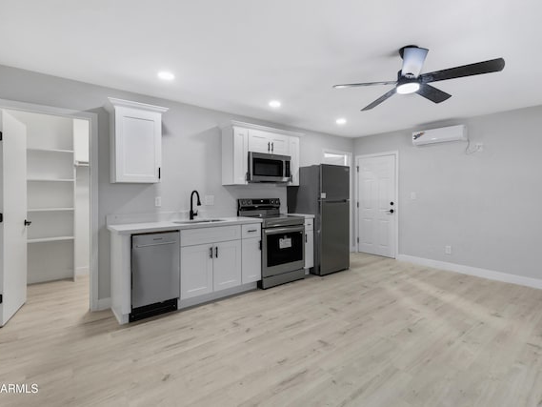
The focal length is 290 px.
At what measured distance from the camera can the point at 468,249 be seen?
4445mm

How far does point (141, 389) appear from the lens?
1.87 meters

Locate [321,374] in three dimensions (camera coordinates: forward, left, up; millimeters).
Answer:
(2009, -356, -1197)

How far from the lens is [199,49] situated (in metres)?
2.40

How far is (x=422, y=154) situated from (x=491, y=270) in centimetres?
209

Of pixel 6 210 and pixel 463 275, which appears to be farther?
pixel 463 275

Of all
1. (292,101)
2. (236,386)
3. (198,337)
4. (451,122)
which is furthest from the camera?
(451,122)

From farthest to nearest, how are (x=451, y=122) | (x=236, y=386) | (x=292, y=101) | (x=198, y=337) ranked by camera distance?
(x=451, y=122) → (x=292, y=101) → (x=198, y=337) → (x=236, y=386)

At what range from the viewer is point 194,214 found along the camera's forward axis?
376cm

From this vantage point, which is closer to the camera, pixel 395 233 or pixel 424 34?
pixel 424 34

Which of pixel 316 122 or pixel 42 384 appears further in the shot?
pixel 316 122

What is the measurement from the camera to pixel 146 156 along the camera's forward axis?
10.5 feet

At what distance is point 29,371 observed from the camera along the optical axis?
2.07 m

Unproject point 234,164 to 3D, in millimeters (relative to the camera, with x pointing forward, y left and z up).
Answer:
(3891, 488, 531)

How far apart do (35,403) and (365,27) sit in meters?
3.24

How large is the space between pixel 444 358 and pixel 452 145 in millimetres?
3586

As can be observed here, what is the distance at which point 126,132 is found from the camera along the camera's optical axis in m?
3.07

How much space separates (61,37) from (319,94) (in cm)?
251

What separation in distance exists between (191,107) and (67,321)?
2.80m

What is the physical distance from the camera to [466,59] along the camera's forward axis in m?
2.51

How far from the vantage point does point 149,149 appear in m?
3.23

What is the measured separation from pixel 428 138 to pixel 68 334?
5394mm

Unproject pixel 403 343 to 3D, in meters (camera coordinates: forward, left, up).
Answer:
(2.39, -1.11, -1.18)
